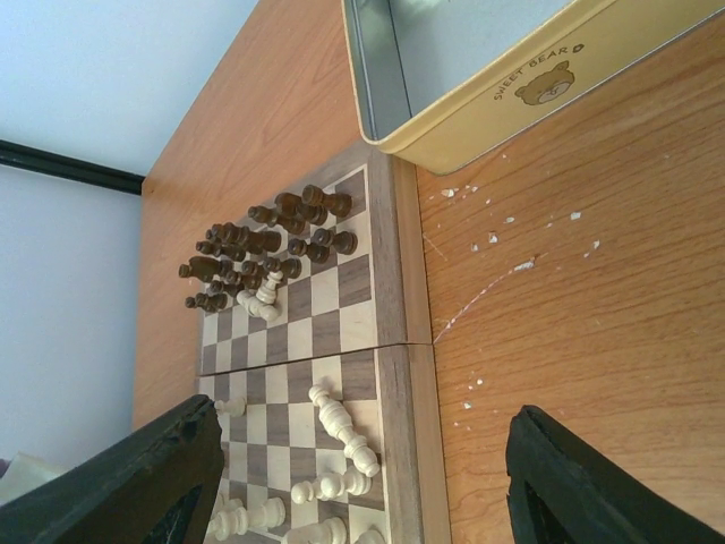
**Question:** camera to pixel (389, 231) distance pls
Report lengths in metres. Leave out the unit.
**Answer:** 0.27

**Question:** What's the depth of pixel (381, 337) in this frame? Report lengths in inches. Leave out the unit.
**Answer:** 10

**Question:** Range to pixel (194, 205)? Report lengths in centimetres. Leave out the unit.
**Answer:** 59

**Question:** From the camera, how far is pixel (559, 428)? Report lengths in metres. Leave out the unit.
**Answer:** 0.08

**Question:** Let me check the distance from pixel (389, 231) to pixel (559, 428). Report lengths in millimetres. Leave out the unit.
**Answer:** 197

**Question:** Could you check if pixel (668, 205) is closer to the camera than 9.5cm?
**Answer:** nope

